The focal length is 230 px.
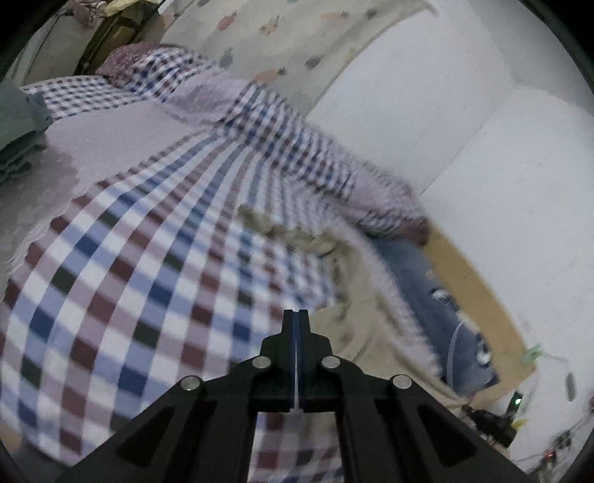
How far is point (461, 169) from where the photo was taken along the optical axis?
131.9 cm

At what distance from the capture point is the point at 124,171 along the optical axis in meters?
0.289

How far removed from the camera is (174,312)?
0.680ft

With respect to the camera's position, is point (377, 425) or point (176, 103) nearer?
point (377, 425)

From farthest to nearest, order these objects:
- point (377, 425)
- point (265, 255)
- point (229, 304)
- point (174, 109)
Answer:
1. point (174, 109)
2. point (265, 255)
3. point (229, 304)
4. point (377, 425)

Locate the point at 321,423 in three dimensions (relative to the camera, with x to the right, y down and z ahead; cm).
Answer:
(3.7, 21.0, 23.3)

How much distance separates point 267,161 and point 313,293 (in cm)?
64.8

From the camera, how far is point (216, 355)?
211 mm

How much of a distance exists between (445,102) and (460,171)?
0.550 m

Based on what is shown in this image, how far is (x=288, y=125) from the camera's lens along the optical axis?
2.682 ft

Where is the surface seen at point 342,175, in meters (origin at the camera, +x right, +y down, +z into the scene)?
(0.224, -0.368, 0.972)

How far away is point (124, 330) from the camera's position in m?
0.158

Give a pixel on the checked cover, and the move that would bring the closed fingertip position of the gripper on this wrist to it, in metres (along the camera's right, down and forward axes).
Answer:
[149,268], offset (-0.156, -0.023, 0.084)

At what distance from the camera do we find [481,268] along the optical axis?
38.57 inches

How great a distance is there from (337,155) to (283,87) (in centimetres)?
57.8

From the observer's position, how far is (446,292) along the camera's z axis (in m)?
0.932

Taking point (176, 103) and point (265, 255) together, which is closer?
point (265, 255)

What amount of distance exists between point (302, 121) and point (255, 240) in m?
0.812
